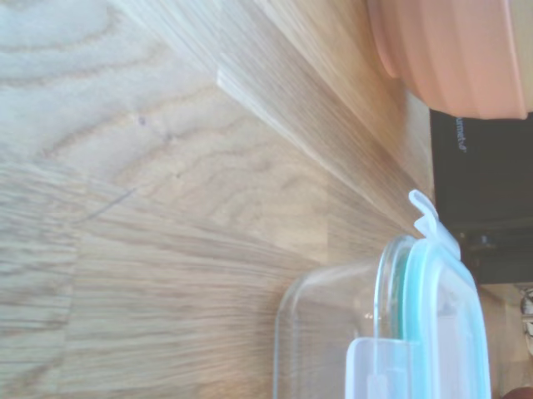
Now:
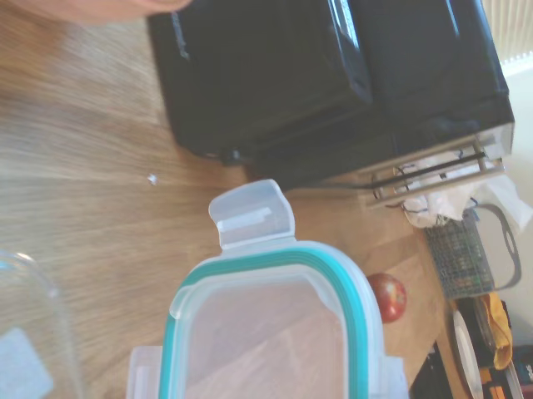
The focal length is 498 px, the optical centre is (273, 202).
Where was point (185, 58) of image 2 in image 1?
[462, 150]
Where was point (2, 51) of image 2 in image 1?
[388, 122]
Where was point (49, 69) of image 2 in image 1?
[400, 140]
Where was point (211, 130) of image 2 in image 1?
[476, 213]
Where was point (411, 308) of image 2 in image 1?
out of view
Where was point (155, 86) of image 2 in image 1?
[431, 167]
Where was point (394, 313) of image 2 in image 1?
out of view
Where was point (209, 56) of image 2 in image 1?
[488, 154]
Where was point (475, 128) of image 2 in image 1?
out of view
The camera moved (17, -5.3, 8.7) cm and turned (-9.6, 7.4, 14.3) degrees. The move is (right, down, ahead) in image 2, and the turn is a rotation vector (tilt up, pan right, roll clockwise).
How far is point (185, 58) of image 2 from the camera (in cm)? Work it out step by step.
In image 1: (462, 150)
Lens distortion: small
Without the rotation = (462, 150) rotated by (9.6, -7.4, -14.3) degrees = (369, 30)
Parallax in x = 369 - 185 = 184 px
Pixels from centre = 369 - 273 = 96 px
Depth = (focal length · move right - pixels from centre · move ahead) / parallax = (498 · 17 - 96 · 8.7) / 184 = (8466 - 835.2) / 184 = 7630.8 / 184 = 41.5 cm
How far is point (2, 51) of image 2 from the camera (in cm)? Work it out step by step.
In image 1: (388, 122)
Lens distortion: small
Without the rotation = (388, 122) rotated by (9.6, -7.4, -14.3) degrees = (292, 17)
Parallax in x = 292 - 2 = 290 px
Pixels from centre = 292 - 273 = 19 px
Depth = (focal length · move right - pixels from centre · move ahead) / parallax = (498 · 17 - 19 · 8.7) / 290 = (8466 - 165.3) / 290 = 8300.7 / 290 = 28.6 cm
